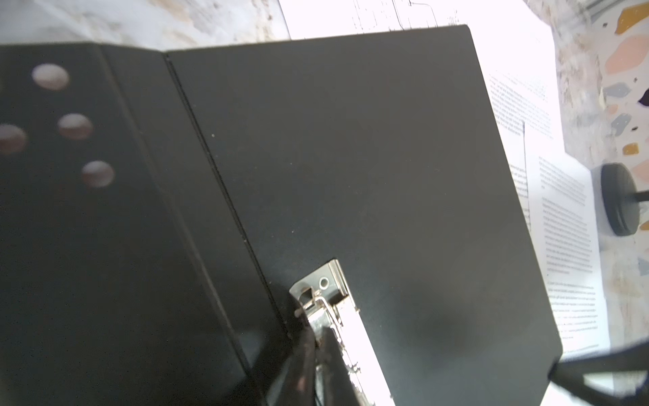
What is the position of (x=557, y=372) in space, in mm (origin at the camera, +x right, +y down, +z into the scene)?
(133, 83, 126)

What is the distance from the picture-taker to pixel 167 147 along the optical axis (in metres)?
0.08

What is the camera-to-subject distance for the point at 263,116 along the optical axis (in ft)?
0.33

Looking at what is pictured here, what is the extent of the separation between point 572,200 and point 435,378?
0.31 metres

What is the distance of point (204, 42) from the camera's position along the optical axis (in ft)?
0.32

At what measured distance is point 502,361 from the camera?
171 millimetres

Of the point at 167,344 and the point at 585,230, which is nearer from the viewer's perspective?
the point at 167,344

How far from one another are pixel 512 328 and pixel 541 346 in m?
0.06

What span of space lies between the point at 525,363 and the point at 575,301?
0.461ft

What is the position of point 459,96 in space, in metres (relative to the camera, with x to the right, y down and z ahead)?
(0.112, -0.087, 0.180)

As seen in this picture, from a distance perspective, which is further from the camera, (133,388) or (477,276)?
(477,276)

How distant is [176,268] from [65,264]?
0.03 m

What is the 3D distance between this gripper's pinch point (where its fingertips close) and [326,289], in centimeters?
2.1

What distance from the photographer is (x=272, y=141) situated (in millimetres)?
102

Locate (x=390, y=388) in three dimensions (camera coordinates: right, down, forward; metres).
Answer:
(0.037, 0.087, 0.119)

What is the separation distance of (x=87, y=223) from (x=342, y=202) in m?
0.10

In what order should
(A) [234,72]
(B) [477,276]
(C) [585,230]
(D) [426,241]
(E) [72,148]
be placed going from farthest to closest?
(C) [585,230]
(B) [477,276]
(D) [426,241]
(A) [234,72]
(E) [72,148]

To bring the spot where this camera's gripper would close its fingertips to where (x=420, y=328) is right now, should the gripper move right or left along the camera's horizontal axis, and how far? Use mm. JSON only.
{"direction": "right", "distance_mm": 60}

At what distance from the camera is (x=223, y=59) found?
97 mm

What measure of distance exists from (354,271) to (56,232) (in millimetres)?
109

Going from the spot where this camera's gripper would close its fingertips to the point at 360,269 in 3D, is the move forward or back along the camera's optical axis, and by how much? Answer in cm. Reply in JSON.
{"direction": "forward", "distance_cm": 2.3}

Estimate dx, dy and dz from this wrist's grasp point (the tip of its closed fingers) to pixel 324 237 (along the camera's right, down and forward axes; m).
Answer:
(0.003, -0.040, 0.015)

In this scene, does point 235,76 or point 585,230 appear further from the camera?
point 585,230

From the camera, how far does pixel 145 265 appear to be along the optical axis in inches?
2.99

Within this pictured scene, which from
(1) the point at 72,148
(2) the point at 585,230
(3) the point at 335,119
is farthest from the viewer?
(2) the point at 585,230

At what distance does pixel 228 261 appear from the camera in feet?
0.29

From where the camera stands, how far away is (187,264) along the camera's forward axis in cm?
8.1
